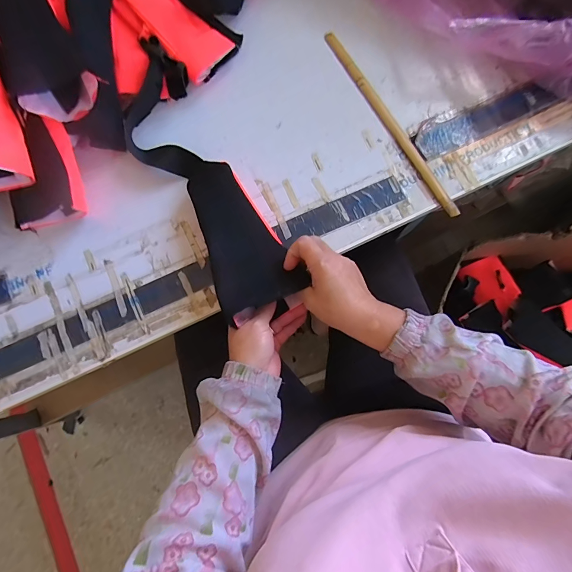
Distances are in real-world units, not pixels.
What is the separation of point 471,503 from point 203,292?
0.356 m

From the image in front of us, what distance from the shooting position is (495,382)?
33.2 centimetres

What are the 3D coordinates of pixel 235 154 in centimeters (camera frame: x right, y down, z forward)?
(-7.3, -19.0, 49.7)

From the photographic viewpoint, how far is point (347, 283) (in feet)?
1.265

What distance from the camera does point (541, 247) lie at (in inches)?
30.62

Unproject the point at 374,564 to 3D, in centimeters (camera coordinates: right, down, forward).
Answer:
(5.6, 17.5, 21.7)

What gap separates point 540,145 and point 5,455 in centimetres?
157.0

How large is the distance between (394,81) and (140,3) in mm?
369

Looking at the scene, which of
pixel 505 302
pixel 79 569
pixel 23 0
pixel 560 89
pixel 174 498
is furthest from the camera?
pixel 79 569

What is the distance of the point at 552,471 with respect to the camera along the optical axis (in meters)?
0.225

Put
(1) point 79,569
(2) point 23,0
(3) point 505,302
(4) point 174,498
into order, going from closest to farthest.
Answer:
(4) point 174,498, (2) point 23,0, (3) point 505,302, (1) point 79,569

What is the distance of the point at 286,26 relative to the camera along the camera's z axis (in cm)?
53.7

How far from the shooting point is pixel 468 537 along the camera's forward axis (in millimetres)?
218

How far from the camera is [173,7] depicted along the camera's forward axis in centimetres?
47.6

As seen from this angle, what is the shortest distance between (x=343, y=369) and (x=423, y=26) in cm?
53.2

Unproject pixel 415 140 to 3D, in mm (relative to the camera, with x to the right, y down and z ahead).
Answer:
(186, -210, 496)

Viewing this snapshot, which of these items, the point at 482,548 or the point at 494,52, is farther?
the point at 494,52

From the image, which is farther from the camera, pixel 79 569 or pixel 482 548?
pixel 79 569

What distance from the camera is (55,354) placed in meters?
0.445

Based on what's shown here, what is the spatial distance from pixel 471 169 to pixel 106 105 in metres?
0.509

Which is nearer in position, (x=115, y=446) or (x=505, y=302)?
(x=505, y=302)

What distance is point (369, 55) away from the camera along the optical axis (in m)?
0.521

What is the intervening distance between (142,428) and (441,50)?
3.974 feet
